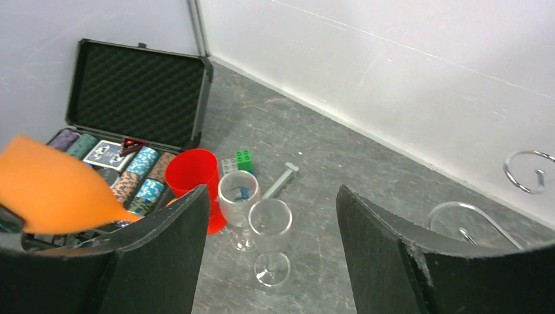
Query: Estimate the distance between the camera and point (x=159, y=63).
Result: 63.7 cm.
Query: Estimate the distance between the camera and point (x=394, y=253).
Result: 7.7 cm.
Query: Estimate the distance between the camera and point (x=64, y=64).
Result: 66.7 cm.
